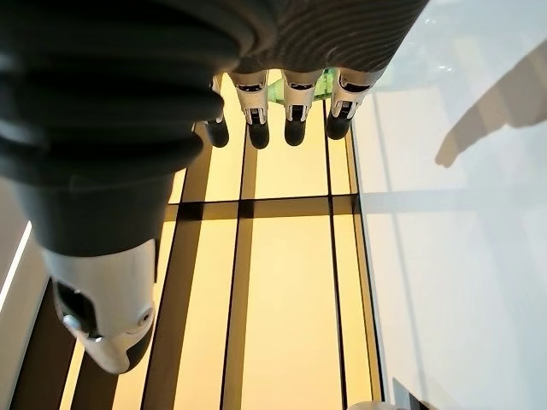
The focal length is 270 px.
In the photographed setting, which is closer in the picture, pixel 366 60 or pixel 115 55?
pixel 115 55

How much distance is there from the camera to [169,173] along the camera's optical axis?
66mm

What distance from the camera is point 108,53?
1.90 inches

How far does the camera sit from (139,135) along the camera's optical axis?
0.06m

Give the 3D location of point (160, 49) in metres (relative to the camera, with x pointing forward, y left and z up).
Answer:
(0.051, 0.019, 0.032)

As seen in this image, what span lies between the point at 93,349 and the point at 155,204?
49 mm

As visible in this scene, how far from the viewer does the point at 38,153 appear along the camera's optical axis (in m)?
0.05

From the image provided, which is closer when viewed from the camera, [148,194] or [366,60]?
[148,194]

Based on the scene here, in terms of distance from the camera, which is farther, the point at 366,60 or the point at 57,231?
the point at 366,60

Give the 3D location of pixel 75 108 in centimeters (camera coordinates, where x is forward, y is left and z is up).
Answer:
(5.0, 3.4, 2.0)

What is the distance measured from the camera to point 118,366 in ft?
0.28

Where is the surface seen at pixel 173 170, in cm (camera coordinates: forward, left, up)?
(6.6, 2.1, 1.2)

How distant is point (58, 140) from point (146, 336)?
62mm

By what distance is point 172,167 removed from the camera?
0.213 feet

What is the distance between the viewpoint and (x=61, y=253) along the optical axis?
0.06 m

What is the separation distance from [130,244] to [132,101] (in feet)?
0.11

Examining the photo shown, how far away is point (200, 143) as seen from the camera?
0.07 m

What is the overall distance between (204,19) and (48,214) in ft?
0.17

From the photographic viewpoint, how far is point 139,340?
8.4 cm
